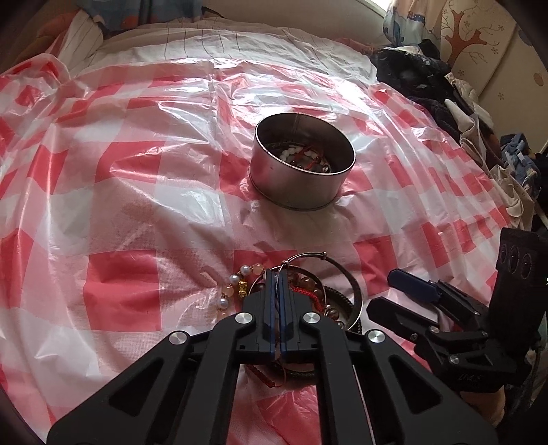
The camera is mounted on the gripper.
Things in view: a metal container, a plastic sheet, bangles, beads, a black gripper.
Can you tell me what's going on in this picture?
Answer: A black gripper reaches toward a pile of bangles and beaded jewellery on a shiny plastic sheet, with an open metal container standing behind it.
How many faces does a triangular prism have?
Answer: A triangular prism has five faces.
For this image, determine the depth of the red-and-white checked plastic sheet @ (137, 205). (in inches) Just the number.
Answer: 4.8
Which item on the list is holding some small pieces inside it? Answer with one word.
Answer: Container
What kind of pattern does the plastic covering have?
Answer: Red and white checks
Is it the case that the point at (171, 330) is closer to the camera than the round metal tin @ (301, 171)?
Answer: yes
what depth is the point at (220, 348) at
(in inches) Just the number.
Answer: 2.4
